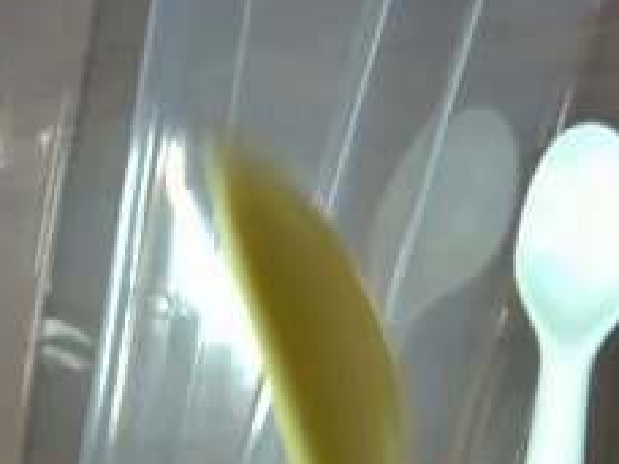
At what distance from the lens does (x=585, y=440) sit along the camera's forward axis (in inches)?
8.72

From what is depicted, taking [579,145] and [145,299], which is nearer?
[579,145]

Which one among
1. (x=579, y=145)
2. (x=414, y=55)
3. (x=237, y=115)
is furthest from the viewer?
(x=237, y=115)

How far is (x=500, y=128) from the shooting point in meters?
0.247

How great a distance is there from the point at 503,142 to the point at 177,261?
0.369ft

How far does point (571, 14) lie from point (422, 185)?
0.198 feet

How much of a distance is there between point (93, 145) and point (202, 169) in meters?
0.050

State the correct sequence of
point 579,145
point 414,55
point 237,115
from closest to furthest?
point 579,145
point 414,55
point 237,115

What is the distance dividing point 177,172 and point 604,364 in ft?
0.494

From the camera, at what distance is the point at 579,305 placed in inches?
8.62

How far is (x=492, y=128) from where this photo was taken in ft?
0.813

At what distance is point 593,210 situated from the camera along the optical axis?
0.223m

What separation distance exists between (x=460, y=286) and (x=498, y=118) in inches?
1.87

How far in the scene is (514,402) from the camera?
232mm

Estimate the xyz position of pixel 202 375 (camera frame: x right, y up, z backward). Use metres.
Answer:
(-0.034, -0.046, -0.280)

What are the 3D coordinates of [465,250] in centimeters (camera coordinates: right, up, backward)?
(4.3, -0.6, -24.6)

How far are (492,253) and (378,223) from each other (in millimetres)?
36

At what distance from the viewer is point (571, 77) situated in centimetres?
24.1

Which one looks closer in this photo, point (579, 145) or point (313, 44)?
point (579, 145)

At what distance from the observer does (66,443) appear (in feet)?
0.987

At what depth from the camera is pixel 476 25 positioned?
25.6 cm

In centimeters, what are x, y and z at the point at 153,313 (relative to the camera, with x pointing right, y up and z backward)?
(-5.2, -2.8, -29.3)
